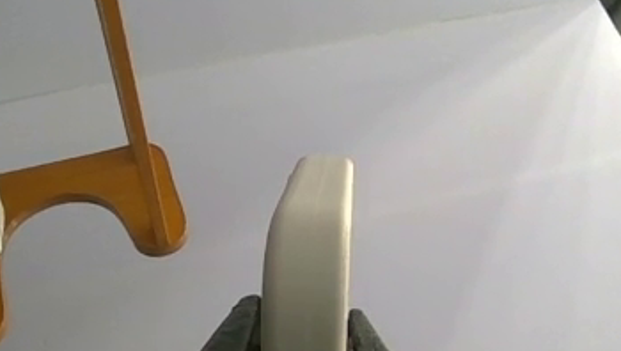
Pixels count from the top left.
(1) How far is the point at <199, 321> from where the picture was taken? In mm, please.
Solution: 814
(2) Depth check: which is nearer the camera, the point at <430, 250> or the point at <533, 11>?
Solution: point at <430, 250>
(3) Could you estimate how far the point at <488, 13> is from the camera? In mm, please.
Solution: 1028
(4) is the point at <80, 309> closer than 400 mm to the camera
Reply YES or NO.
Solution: NO
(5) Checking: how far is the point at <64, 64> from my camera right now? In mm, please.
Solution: 867
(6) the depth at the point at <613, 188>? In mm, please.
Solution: 936
